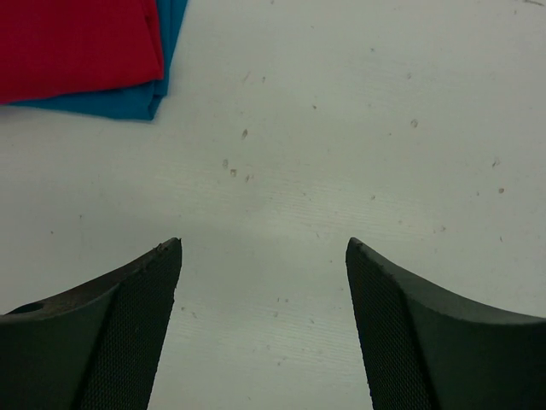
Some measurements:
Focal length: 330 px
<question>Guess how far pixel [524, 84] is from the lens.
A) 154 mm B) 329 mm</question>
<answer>B) 329 mm</answer>
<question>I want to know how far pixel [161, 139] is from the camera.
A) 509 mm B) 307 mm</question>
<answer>B) 307 mm</answer>
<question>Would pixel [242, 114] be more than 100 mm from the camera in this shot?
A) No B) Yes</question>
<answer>B) Yes</answer>
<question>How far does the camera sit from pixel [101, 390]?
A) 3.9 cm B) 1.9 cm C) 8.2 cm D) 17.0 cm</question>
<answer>C) 8.2 cm</answer>
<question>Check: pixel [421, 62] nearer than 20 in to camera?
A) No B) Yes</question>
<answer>B) Yes</answer>
